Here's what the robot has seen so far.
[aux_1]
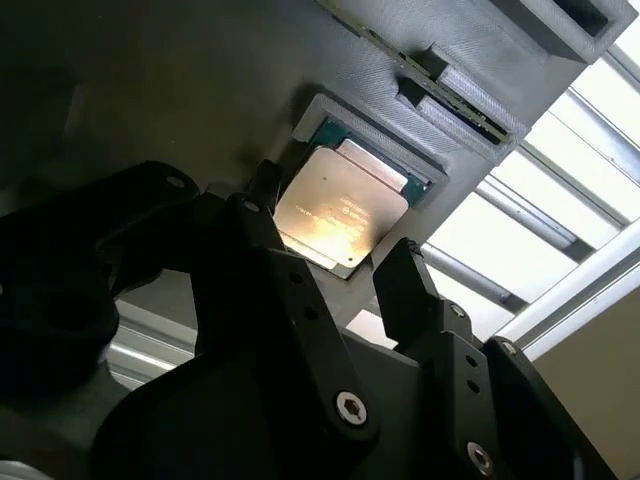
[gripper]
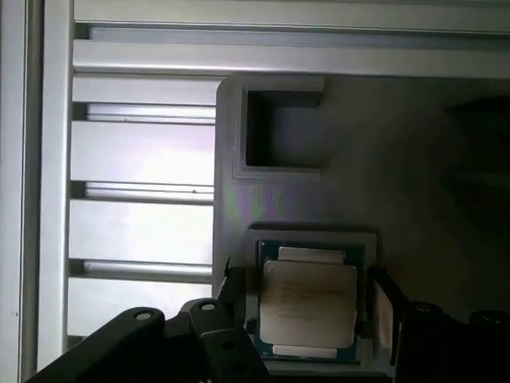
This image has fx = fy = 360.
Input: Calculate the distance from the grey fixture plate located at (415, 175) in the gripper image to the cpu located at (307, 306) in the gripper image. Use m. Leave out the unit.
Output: 0.078
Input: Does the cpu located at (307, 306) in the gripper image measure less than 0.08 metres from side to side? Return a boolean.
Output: true
